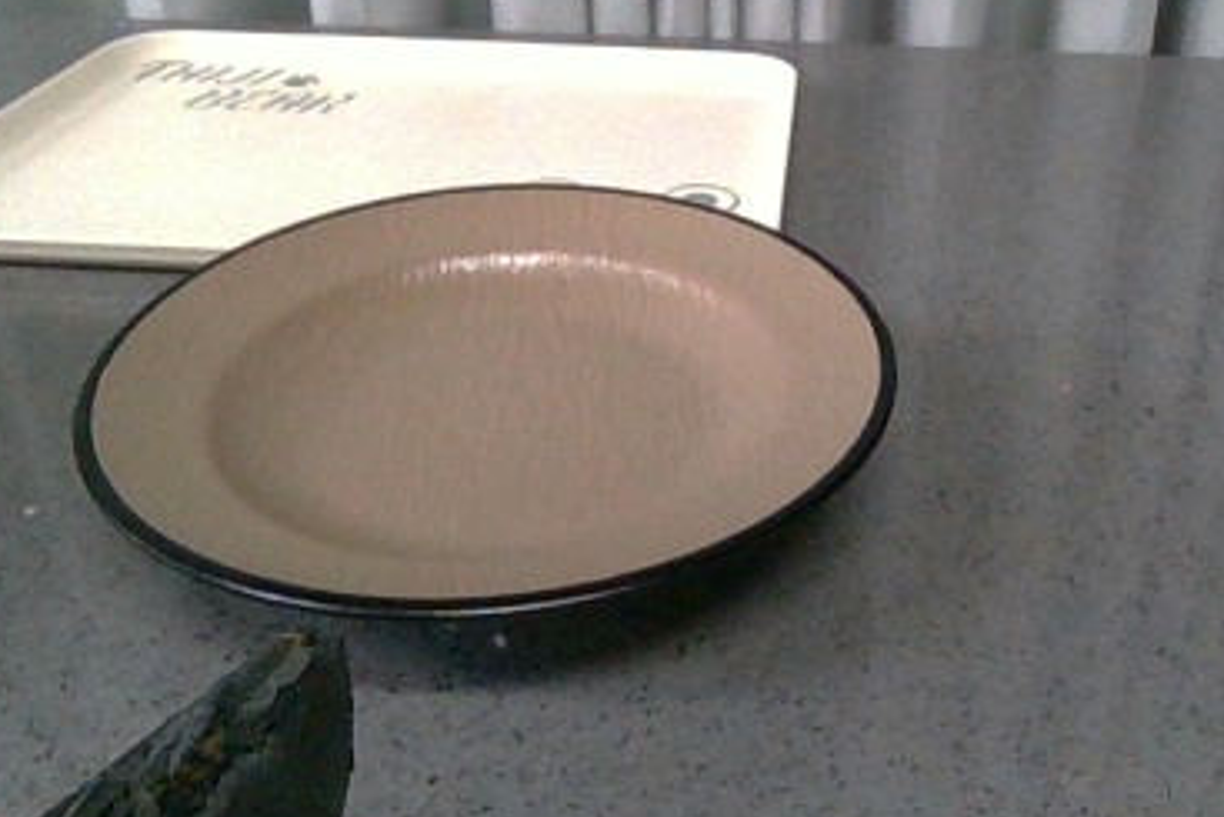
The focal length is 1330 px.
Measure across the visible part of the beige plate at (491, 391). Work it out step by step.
Physical size ≈ 21.1 cm
Edge pixels: (78, 401), (892, 401)
Size in pixels = 892 - 78 = 814 px
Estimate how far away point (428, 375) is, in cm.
40.8
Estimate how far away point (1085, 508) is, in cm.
39.4
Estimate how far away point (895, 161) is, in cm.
63.1
